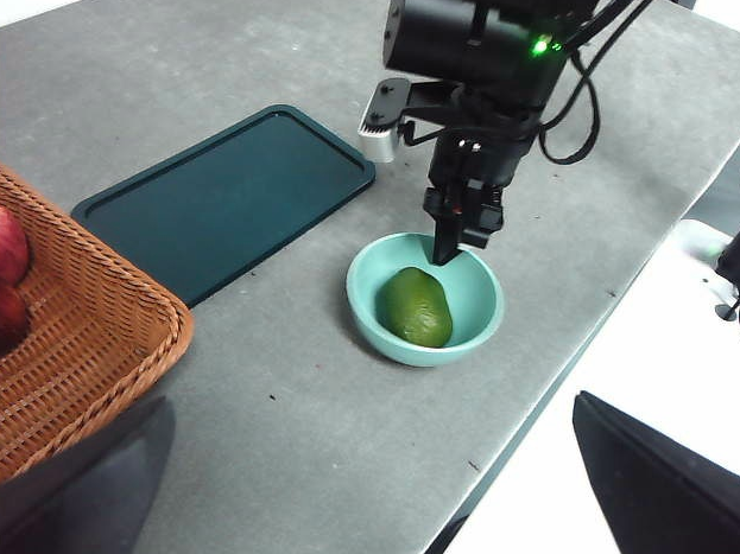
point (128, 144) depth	579 mm
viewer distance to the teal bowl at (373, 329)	408 mm
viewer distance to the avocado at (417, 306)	422 mm
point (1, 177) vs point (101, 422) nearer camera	point (101, 422)
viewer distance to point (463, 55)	332 mm
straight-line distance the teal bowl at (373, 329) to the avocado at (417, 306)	41 mm
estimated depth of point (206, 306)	463 mm
